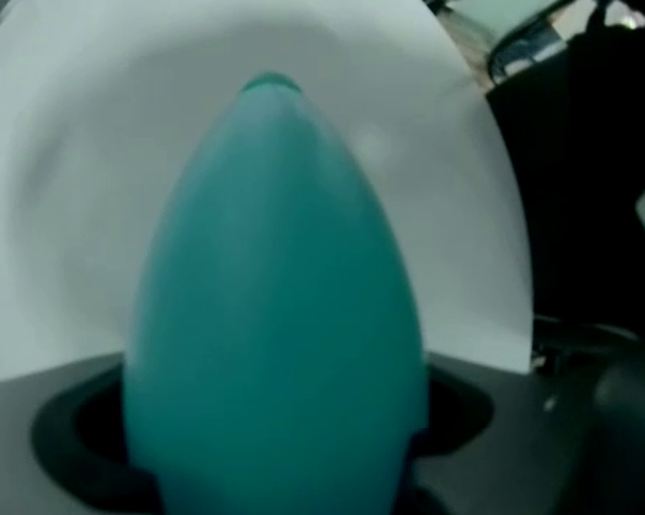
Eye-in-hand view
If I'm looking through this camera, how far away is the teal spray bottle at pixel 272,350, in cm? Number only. 4.7
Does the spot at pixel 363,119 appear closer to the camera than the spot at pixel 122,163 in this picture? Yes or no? no
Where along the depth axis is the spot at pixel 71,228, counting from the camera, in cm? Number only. 7.5
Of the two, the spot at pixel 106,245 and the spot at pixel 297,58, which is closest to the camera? spot at pixel 106,245
